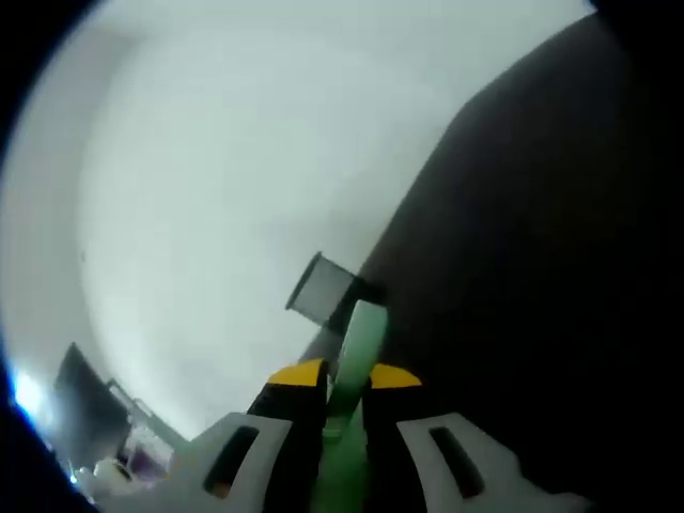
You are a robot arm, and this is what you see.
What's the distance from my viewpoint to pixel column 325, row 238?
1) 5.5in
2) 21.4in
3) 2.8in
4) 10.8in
2) 21.4in
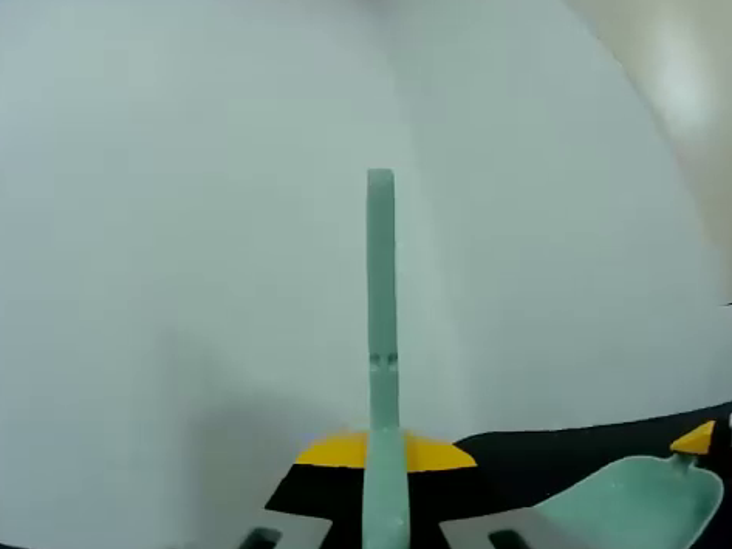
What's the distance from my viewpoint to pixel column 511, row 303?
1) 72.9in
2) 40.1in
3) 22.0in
3) 22.0in
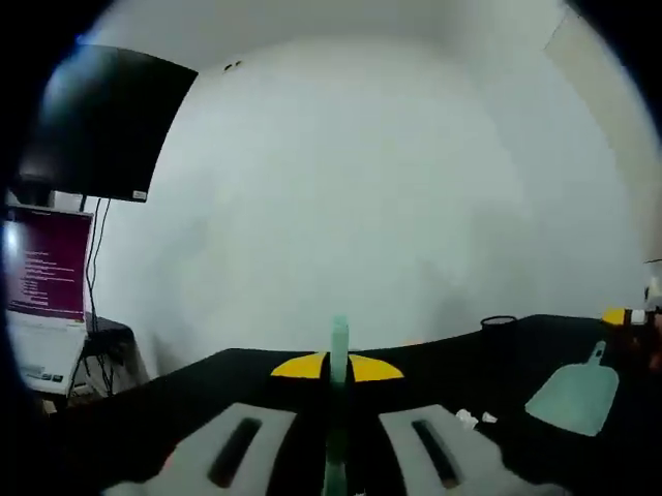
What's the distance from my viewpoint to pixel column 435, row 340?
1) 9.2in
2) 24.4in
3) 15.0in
2) 24.4in
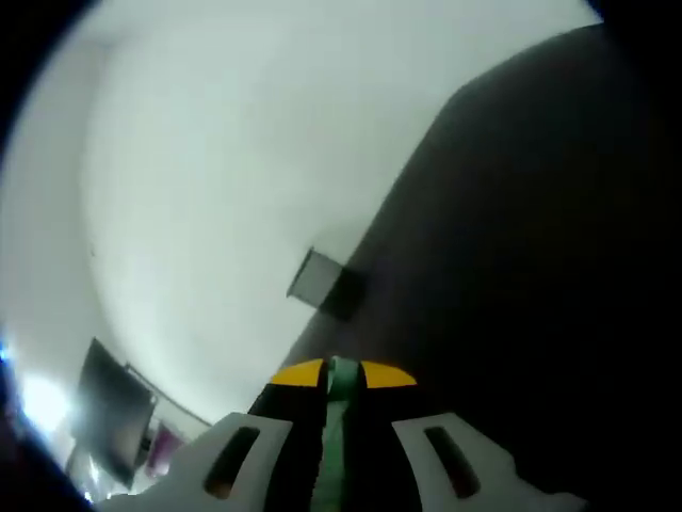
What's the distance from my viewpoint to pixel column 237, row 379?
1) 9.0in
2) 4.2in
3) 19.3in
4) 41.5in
4) 41.5in
